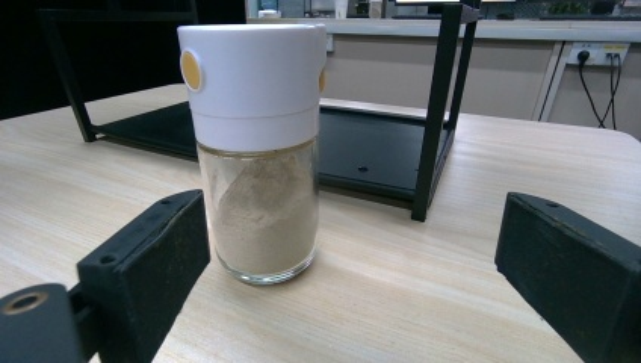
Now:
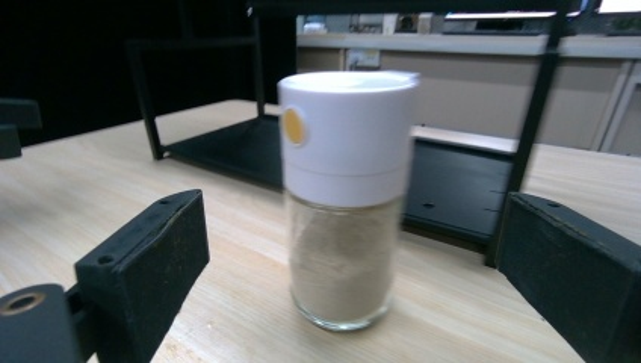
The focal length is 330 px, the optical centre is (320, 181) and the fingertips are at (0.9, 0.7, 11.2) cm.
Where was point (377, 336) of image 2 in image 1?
[301, 286]
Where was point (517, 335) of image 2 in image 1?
[435, 275]
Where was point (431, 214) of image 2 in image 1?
[364, 176]
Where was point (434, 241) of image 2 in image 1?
[367, 201]
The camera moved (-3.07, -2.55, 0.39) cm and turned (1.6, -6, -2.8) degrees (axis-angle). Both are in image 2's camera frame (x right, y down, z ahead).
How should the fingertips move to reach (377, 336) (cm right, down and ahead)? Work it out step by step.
Same point in image 1: (301, 286)
Lens distortion: small
Corrected for the turn = (301, 286) rotated by (-1.6, 6, 2.8) degrees = (330, 296)
Disparity in x = 330 − 377 = -47 px
Pixels from centre = 330 − 320 = 10 px
Depth = (focal length × move right − pixels from centre × move ahead) ÷ disparity = (330 × (-3.07) − 10 × 0.39) ÷ (-47) = (-1013.1 − 3.9) ÷ (-47) = -1017 ÷ (-47) = 21.6 cm
Right of the camera = (x − centre x) × depth ÷ focal length = (377 − 320) × 21.6 ÷ 330 = 3.7 cm
Down from the camera = (y − centre y) × depth ÷ focal length = (336 − 181) × 21.6 ÷ 330 = 10.1 cm
Offset = (right, down, depth) − fingertips = (3.7, 10.1, 21.6) − (0.9, 0.7, 11.2) = (2.8, 9.4, 10.4) cm
Between the fingers? no
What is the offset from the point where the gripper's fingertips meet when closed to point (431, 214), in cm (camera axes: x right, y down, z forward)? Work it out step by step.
Same point in image 1: (364, 176)
Lens distortion: small
Corrected for the turn = (364, 176) rotated by (-1.6, 6, 2.8) degrees = (400, 188)
Disparity in x = 400 − 431 = -31 px
Pixels from centre = 400 − 320 = 80 px
Depth = (focal length × move right − pixels from centre × move ahead) ÷ disparity = (330 × (-3.07) − 80 × 0.39) ÷ (-31) = (-1013.1 − 31.2) ÷ (-31) = -1044.3 ÷ (-31) = 33.7 cm
Right of the camera = (x − centre x) × depth ÷ focal length = (431 − 320) × 33.7 ÷ 330 = 11.3 cm
Down from the camera = (y − centre y) × depth ÷ focal length = (214 − 181) × 33.7 ÷ 330 = 3.4 cm
Offset = (right, down, depth) − fingertips = (11.3, 3.4, 33.7) − (0.9, 0.7, 11.2) = (10.4, 2.7, 22.5) cm
Between the fingers? no
